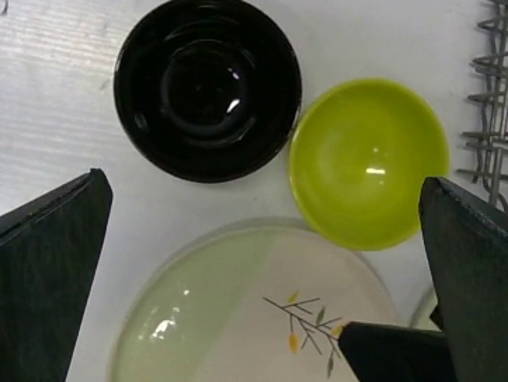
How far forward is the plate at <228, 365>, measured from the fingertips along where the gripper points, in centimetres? The plate at <228, 365> lies ahead of the gripper tips, along the gripper axis, by 3.0 centimetres.
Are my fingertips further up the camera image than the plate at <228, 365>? Yes.
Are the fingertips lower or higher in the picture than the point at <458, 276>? In the picture, the fingertips appear higher than the point at <458, 276>.
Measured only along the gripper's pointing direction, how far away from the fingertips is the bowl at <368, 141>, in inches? The approach-axis offset between the TCP and the bowl at <368, 141> is 6.3 inches.
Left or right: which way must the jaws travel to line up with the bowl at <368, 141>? Relative to the end effector, the bowl at <368, 141> falls on the right.
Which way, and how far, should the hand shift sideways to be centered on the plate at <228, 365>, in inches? To be in line with the plate at <228, 365>, the fingertips should slide 1.3 inches left.
